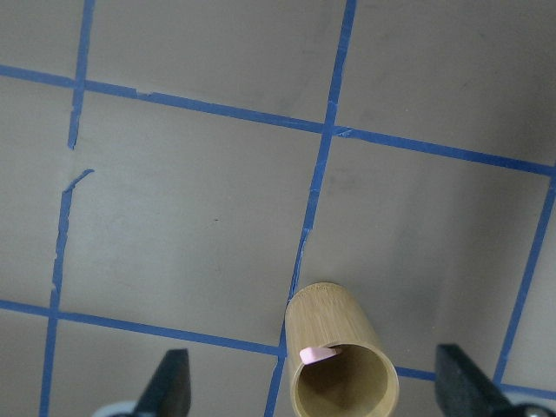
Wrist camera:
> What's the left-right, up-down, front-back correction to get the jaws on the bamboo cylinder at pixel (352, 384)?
5.2 cm right / 12.1 cm down / 18.9 cm forward
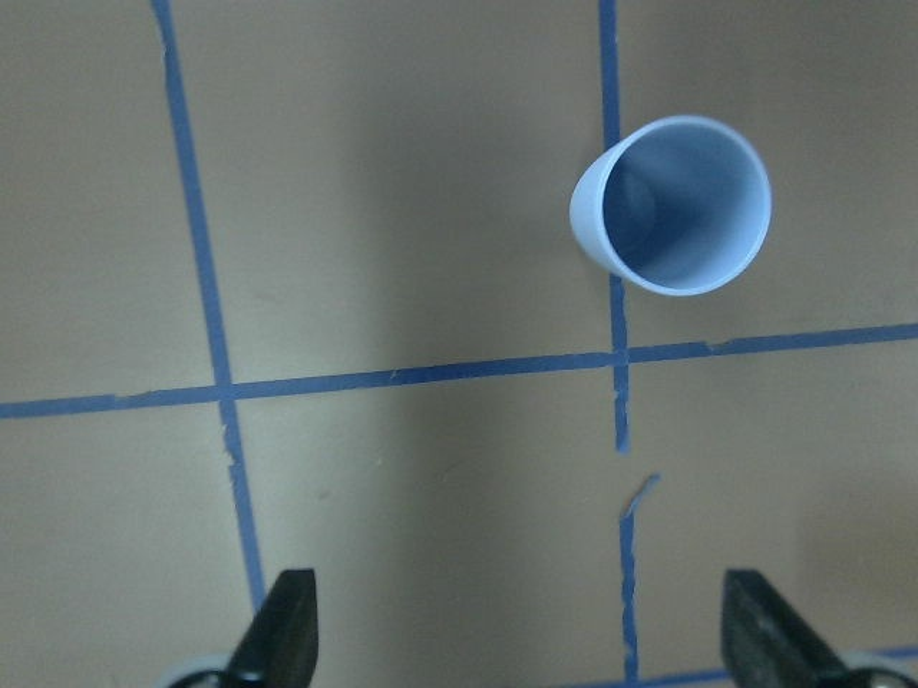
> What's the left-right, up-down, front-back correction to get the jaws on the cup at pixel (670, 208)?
10.5 cm right / 11.1 cm up / 23.5 cm forward
